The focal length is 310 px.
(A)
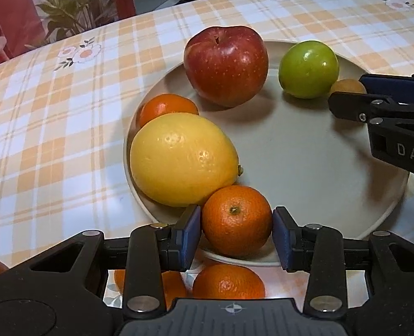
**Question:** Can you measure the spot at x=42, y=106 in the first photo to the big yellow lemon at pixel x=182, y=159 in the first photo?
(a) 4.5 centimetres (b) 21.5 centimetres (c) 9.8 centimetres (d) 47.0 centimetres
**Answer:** (b)

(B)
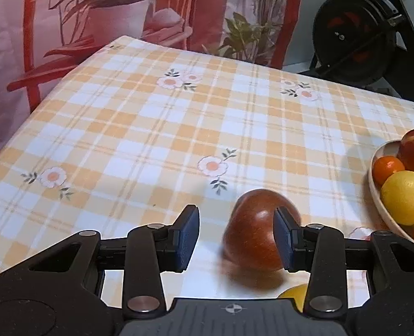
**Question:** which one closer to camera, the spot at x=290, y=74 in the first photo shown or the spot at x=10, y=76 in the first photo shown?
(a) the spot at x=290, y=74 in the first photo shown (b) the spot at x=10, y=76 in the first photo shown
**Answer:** (a)

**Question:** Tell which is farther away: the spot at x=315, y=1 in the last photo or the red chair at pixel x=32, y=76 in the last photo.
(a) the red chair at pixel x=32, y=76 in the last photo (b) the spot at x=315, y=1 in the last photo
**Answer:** (b)

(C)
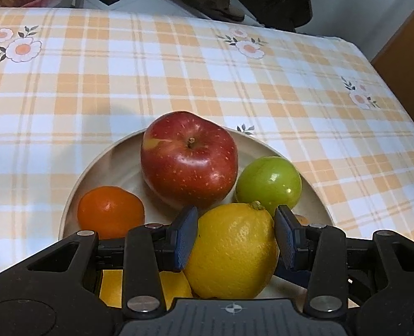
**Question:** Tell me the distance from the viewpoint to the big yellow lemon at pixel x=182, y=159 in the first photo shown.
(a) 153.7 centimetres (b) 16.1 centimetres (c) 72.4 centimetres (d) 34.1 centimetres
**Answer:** (b)

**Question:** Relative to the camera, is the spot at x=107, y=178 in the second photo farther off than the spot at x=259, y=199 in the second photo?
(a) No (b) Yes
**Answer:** (b)

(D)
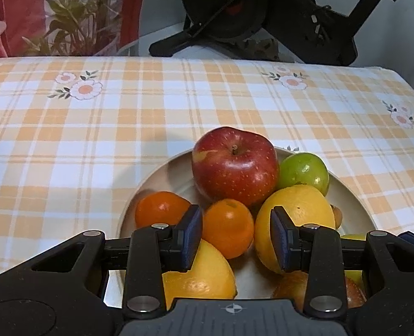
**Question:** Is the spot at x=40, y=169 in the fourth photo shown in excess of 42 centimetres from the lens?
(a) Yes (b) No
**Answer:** (b)

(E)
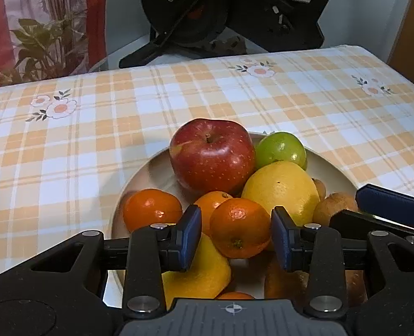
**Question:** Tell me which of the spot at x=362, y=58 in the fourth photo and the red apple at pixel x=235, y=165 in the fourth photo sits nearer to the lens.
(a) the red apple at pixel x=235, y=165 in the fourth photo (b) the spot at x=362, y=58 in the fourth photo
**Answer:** (a)

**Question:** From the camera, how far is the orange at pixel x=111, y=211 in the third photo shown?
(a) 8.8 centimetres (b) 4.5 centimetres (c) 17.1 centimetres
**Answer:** (c)

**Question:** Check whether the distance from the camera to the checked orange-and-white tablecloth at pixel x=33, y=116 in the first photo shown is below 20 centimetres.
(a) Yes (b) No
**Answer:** (b)

